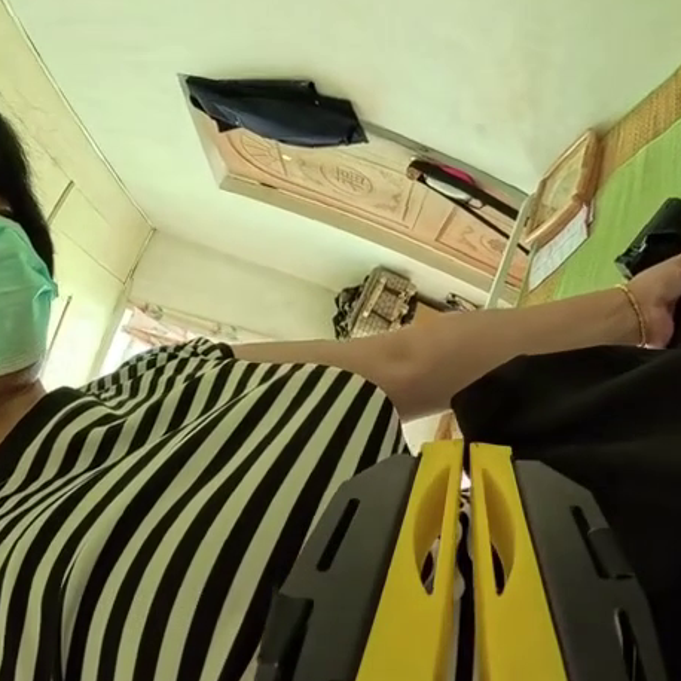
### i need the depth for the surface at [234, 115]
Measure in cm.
Somewhere near 199 cm.

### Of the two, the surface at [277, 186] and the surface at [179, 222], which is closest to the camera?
The surface at [277, 186].

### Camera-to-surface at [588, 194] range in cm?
About 129 cm.

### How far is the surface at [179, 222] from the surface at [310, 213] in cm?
Just about 161 cm.

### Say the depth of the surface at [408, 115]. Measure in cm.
Its depth is about 183 cm.

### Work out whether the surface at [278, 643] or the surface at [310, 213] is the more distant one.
The surface at [310, 213] is further.

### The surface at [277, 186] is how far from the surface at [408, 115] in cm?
141 cm

